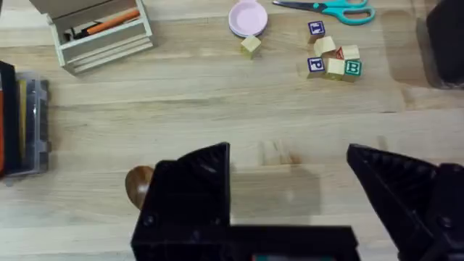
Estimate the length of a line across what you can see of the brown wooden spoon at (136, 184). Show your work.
Real size: about 6.3 cm
Edge pixels: (131, 201), (142, 166)
Size in the image = sqrt((142 - 131)^2 + (201 - 166)^2) = 37 px
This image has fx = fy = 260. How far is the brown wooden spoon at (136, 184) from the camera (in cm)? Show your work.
Depth = focal length * real size / size in the image = 260 * 6.3 / 37 = 44.3 cm
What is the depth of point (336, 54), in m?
0.514
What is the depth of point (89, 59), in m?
0.547
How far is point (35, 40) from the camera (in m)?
0.576
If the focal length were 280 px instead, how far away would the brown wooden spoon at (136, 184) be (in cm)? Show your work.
Depth = focal length * real size / size in the image = 280 * 6.3 / 37 = 47.7 cm
